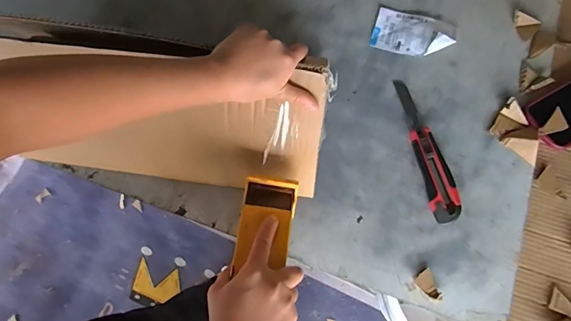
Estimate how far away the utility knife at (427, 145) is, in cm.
56.0
